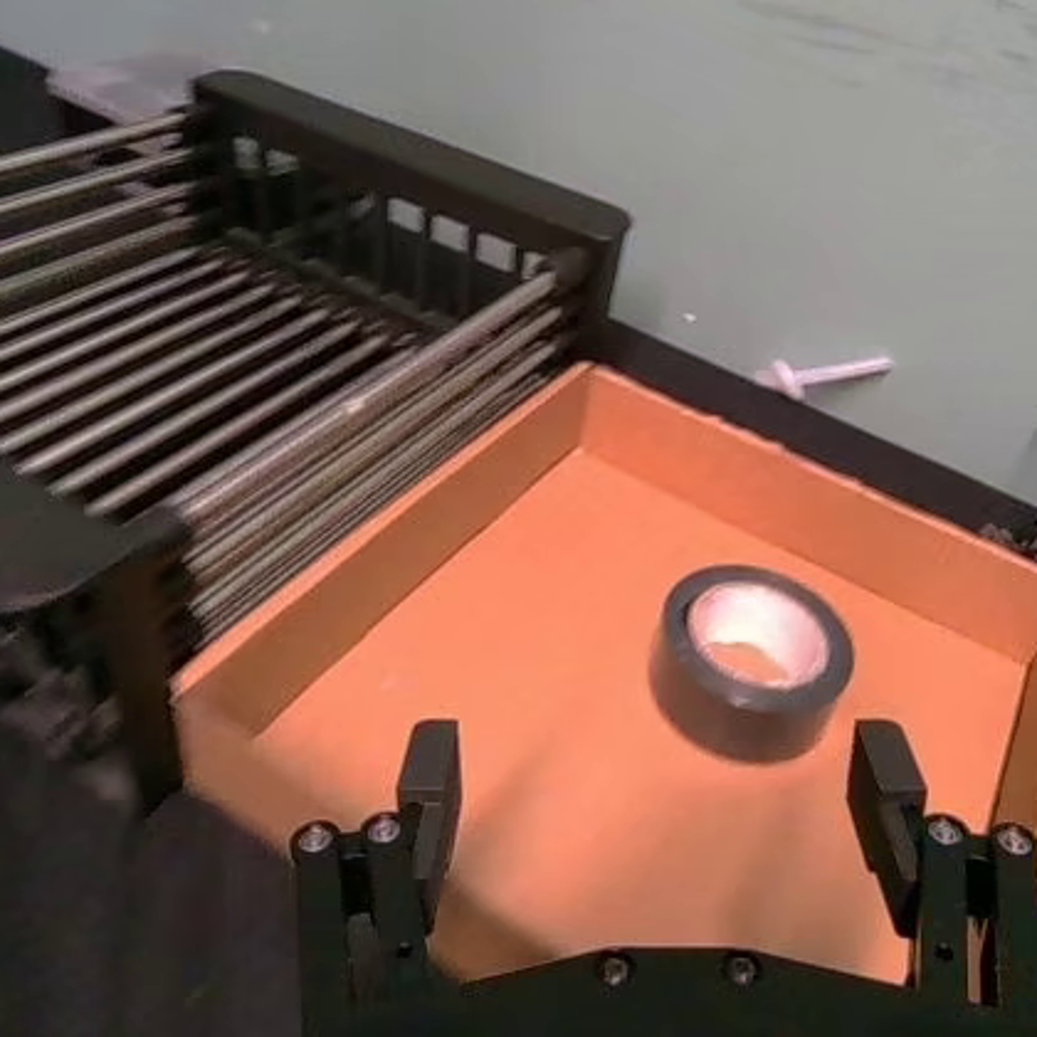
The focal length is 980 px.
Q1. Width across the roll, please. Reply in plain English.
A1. Measured across, the roll comes to 0.055 m.

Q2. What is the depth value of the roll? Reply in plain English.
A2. The roll has a depth from the camera of 0.274 m.

